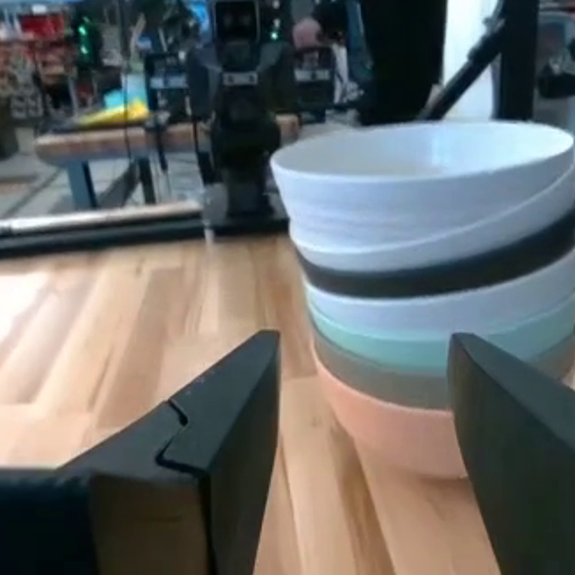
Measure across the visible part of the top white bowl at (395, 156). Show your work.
Real size ~ 13.0 cm
Edge pixels: (275, 177), (567, 168)
Size in pixels = sqrt((567 - 275)**2 + (177 - 168)**2) = 292 px
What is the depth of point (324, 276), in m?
0.269
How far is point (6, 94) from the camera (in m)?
4.738
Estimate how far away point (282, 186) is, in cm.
27.4
